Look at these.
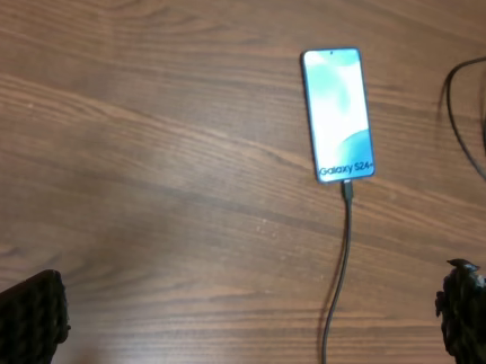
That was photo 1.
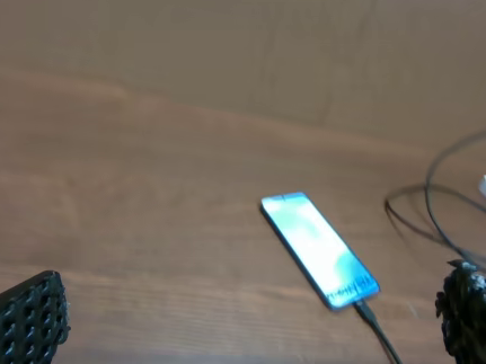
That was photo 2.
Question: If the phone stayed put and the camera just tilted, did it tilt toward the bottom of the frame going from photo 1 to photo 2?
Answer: no

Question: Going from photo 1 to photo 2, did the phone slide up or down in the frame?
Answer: down

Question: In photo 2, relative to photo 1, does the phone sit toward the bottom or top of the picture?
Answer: bottom

